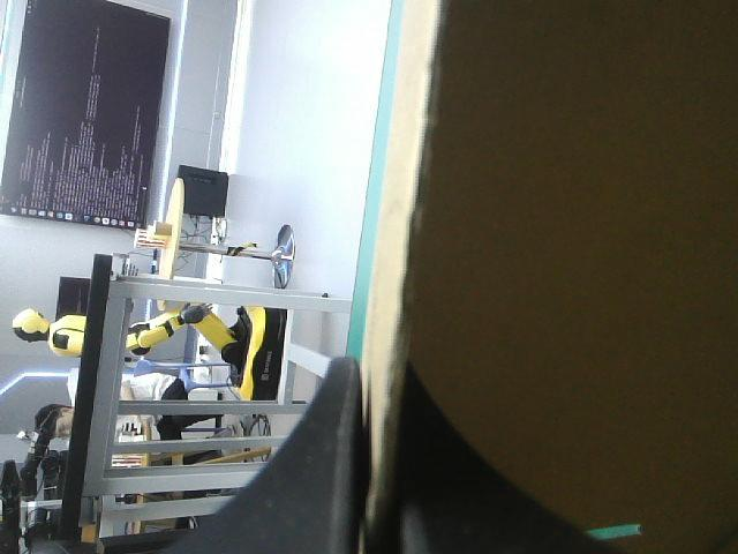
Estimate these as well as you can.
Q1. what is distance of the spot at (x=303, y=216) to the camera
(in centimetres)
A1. I'd say 335.5 centimetres.

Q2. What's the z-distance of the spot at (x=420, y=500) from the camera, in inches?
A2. It's roughly 2.7 inches from the lens.

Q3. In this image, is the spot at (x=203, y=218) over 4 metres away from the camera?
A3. yes

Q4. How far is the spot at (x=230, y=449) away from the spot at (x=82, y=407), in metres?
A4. Around 1.720 metres, point to point.

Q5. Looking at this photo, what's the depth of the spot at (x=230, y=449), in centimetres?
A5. I'd say 314.9 centimetres.

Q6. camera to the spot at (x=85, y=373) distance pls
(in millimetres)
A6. 1564 millimetres or so.

